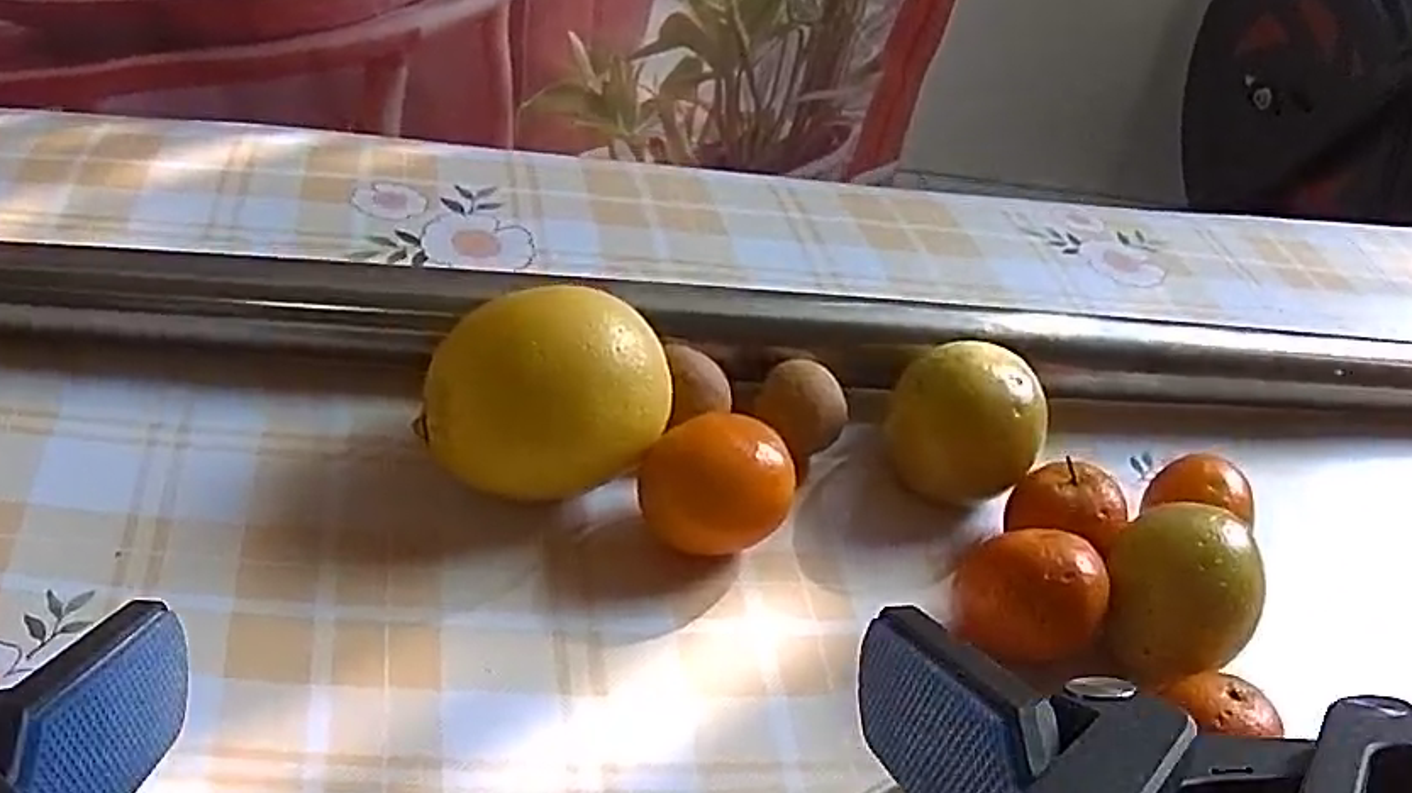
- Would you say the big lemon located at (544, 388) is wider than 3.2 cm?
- Yes.
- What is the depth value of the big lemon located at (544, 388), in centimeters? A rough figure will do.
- 30 cm.
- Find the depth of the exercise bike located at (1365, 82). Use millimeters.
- 1060 mm.
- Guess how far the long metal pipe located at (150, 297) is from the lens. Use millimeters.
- 346 mm.
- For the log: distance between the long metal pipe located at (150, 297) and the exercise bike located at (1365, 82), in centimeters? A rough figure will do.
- 122 cm.
